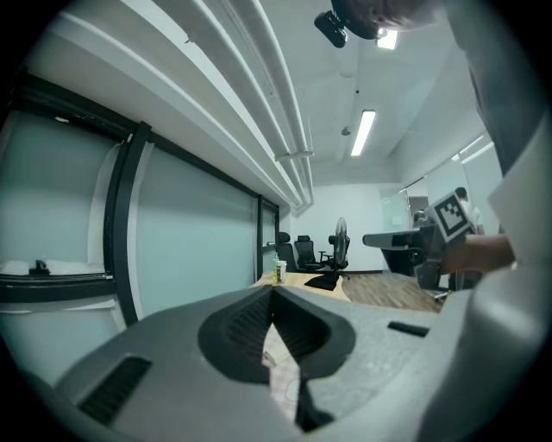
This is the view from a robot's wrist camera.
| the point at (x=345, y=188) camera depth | 343.5 cm. |
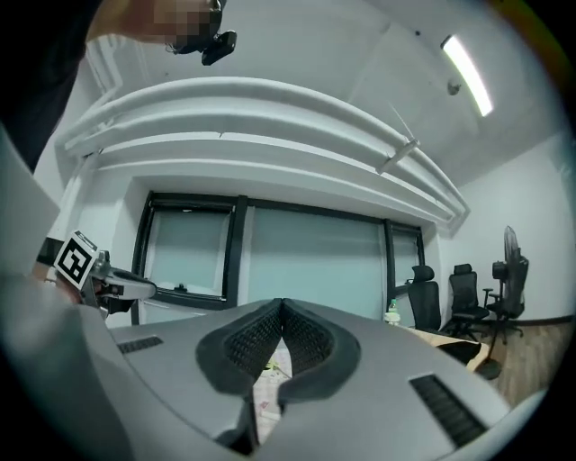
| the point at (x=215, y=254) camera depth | 103.8 cm. |
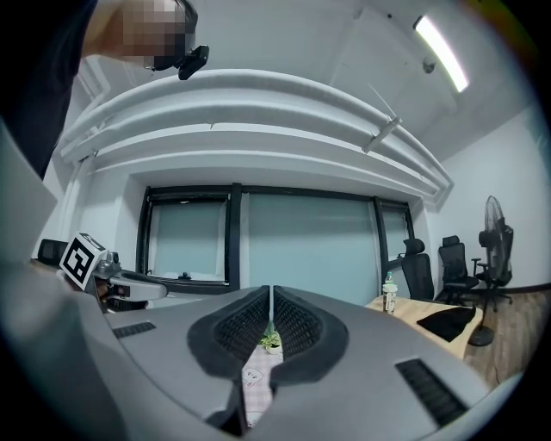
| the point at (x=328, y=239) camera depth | 126.0 cm. |
